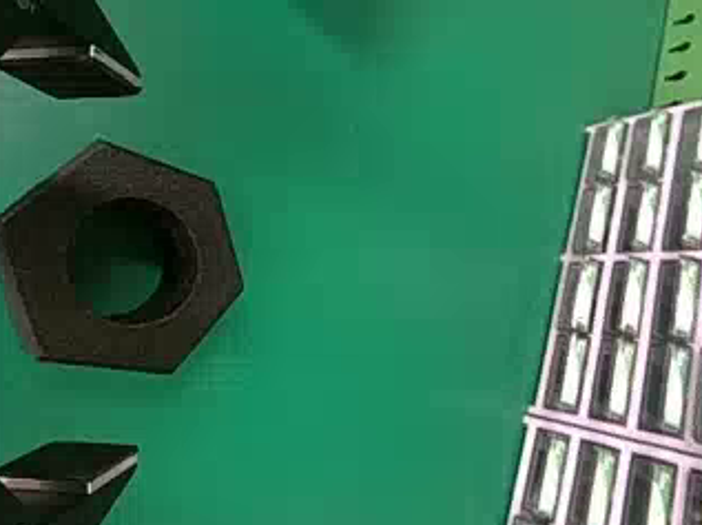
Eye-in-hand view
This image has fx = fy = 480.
Planning a pinch grasp: is the black hexagonal nut seen at (145,340) narrower than the 23 cm finger gap?
Yes
Find the depth of the black hexagonal nut seen at (145,340). Report lengths in centimeters. A rough figure will do.
19 cm
